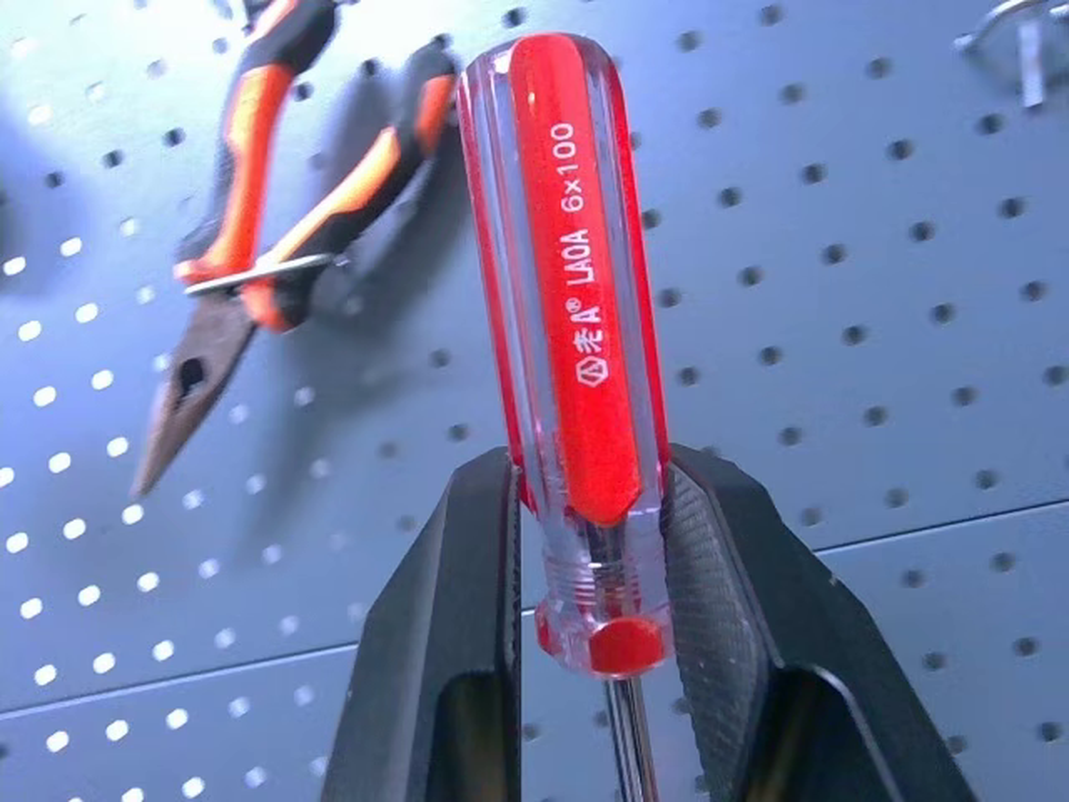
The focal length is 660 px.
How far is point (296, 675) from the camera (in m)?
0.203
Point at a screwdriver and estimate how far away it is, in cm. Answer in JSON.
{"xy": [543, 121], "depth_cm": 8.9}
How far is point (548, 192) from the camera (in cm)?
9.0
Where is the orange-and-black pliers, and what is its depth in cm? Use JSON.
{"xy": [291, 34], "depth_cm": 17.0}
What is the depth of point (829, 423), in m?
0.192
